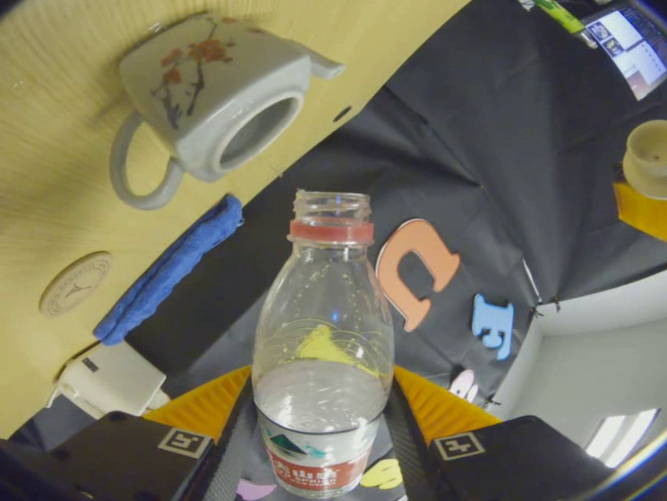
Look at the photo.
camera depth of the point at (x=243, y=402) - 4.0 inches.
camera depth of the point at (x=327, y=169) - 30.8 inches.
camera depth of the point at (x=330, y=399) - 4.0 inches.
camera depth of the point at (x=507, y=266) - 44.8 inches.
camera depth of the point at (x=170, y=310) - 22.3 inches.
camera depth of the point at (x=402, y=282) - 34.1 inches.
the point at (x=348, y=130) distance to camera - 32.8 inches.
